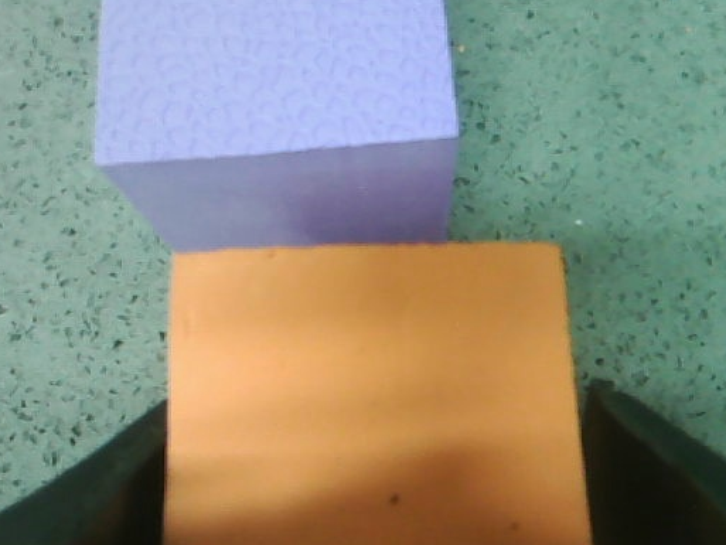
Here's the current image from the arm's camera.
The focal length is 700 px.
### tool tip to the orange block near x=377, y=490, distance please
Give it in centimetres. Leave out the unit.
2.8

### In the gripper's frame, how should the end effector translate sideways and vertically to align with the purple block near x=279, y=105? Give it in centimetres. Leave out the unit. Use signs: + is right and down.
[-1.8, -5.9]

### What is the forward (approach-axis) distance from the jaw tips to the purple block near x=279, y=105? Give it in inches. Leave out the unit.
0.8

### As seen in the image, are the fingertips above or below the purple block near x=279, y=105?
below

